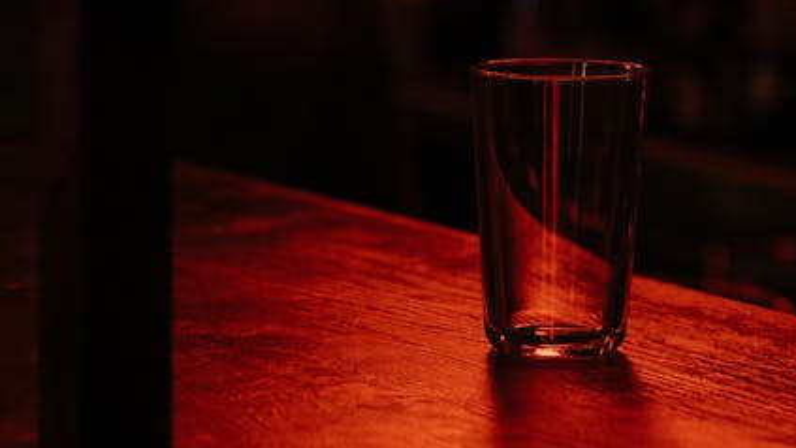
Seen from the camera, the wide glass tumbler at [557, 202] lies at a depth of 1.60 meters.
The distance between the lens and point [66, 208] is 1.36 meters.
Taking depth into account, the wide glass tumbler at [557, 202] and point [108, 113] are 0.29 meters apart.
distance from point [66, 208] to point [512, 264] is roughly 0.30 meters
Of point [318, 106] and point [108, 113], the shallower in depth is point [108, 113].
